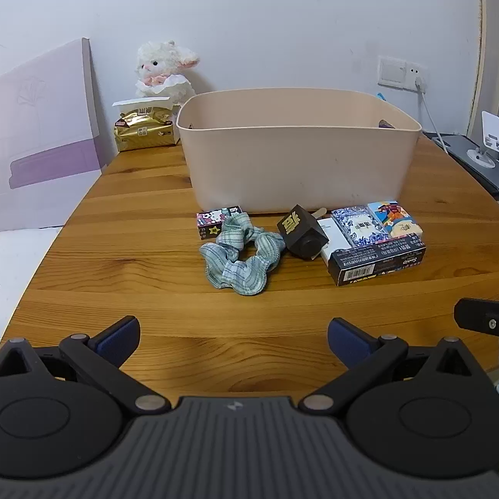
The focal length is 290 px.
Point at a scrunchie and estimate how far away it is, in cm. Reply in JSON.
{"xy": [246, 278], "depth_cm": 25.6}
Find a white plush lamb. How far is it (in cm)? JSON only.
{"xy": [161, 65], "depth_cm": 53.7}
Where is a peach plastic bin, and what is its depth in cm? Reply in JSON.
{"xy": [261, 149], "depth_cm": 27.4}
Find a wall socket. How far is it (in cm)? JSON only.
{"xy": [397, 73], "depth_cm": 60.4}
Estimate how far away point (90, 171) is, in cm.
70.4
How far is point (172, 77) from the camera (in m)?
0.554
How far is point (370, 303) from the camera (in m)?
0.243
